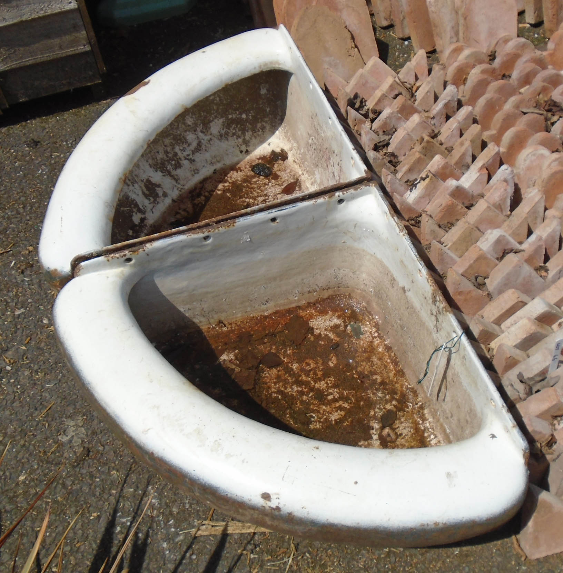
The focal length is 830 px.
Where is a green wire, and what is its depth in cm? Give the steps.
Position in the image: (438, 350)
Opposite edges: (416, 383), (461, 332)
Apparent size = √((461 − 416)² + (383 − 332)²) = 68 px
Actual size ≈ 12.3 cm
Distance = focal length × actual size ÷ apparent size = 830 × 12.3 ÷ 68 = 150.1 cm
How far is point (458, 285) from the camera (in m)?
1.59
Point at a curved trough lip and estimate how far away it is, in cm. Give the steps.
Position in the image: (270, 453)
Opposite edges: (57, 333), (501, 522)
Apparent size = √((501 − 57)² + (522 − 333)²) = 483 px
Actual size ≈ 78.9 cm
Distance = focal length × actual size ÷ apparent size = 830 × 78.9 ÷ 483 = 135.6 cm
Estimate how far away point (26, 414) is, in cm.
190.0
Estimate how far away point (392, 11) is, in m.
2.38
